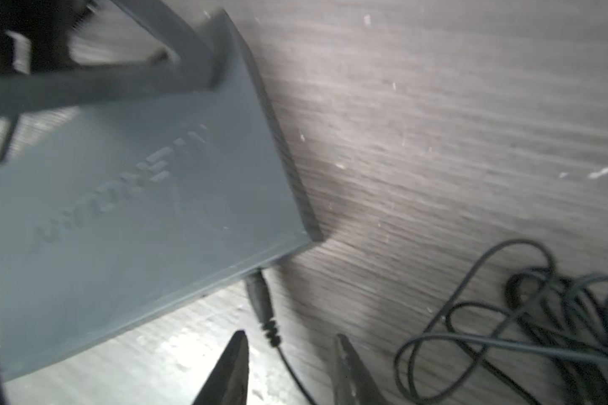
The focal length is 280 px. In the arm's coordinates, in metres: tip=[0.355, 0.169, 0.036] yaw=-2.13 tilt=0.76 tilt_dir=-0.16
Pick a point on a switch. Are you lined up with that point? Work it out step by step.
Switch: pixel (140, 201)
Where the gripper would land if lowered straight down: (307, 330)
Gap right in the image ≈ -0.066 m
Gap up in the image ≈ 0.049 m
Image right, in the arm's axes = (cos(yaw), sin(yaw)) = (cos(-2.13), sin(-2.13)) = (-0.531, -0.848)
Image up, in the arm's axes = (-sin(yaw), cos(yaw)) = (0.848, -0.531)
Move = gap right × image right + gap up × image up = -0.066 × (-0.531, -0.848) + 0.049 × (0.848, -0.531) = (0.077, 0.030) m
Goal = tip + move = (0.355, 0.169) + (0.077, 0.030) = (0.432, 0.199) m
Distance to move = √(0.077² + 0.030²) = 0.083 m
Lined up (within 0.02 m)? 0.083 ≥ 0.02, so no
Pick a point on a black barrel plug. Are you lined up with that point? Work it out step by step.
Black barrel plug: pixel (260, 302)
Where the gripper would land if lowered straight down: (307, 330)
Gap right in the image ≈ -0.015 m
Gap up in the image ≈ 0.011 m
Image right, in the arm's axes = (cos(yaw), sin(yaw)) = (cos(-2.13), sin(-2.13)) = (-0.531, -0.848)
Image up, in the arm's axes = (-sin(yaw), cos(yaw)) = (0.848, -0.531)
Move = gap right × image right + gap up × image up = -0.015 × (-0.531, -0.848) + 0.011 × (0.848, -0.531) = (0.017, 0.007) m
Goal = tip + move = (0.355, 0.169) + (0.017, 0.007) = (0.372, 0.176) m
Distance to move = √(0.017² + 0.007²) = 0.018 m
Lined up (within 0.02 m)? 0.018 < 0.02, so yes
